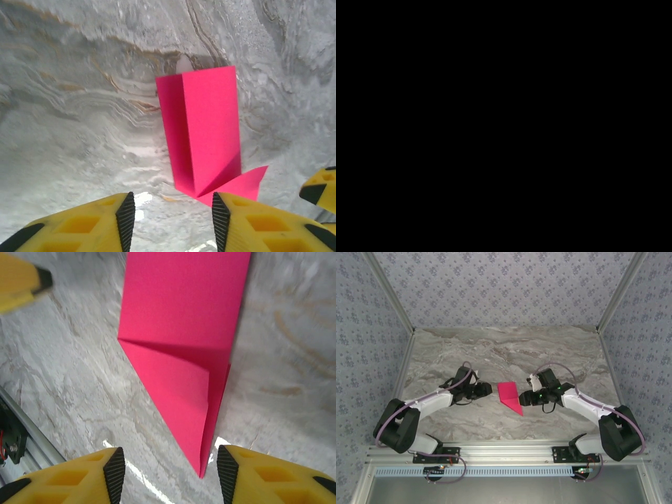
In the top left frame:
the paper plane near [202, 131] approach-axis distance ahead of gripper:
3 in.
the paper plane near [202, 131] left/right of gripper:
Right.
